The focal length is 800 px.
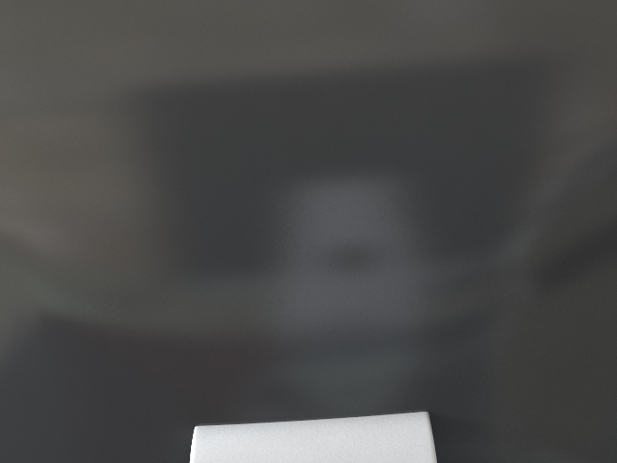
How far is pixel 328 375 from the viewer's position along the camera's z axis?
1.16ft

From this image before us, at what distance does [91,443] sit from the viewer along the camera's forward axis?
373 millimetres

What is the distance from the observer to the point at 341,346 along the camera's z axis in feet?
1.15

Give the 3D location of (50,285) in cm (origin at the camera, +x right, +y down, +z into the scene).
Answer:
(-11, 2, 35)

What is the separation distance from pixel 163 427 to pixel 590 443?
20cm

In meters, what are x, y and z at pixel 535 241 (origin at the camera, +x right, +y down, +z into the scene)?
(0.10, 0.00, 0.33)

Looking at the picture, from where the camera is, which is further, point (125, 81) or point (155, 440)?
point (155, 440)

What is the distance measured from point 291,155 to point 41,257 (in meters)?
0.12

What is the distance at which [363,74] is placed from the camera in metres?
0.32

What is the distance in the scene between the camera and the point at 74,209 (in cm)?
34

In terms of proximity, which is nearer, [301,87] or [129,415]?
[301,87]

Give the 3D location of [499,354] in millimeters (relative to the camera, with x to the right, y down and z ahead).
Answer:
(84, 54, 350)

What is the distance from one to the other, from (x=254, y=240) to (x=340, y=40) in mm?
91

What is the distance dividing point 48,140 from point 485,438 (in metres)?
0.23

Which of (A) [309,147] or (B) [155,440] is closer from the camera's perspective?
(A) [309,147]

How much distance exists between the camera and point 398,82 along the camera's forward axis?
32 cm

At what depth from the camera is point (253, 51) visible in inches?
12.7

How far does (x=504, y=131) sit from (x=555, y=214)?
0.04 meters

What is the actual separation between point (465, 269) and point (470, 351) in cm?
4

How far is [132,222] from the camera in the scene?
1.11 ft

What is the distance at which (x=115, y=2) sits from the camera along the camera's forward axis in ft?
1.06
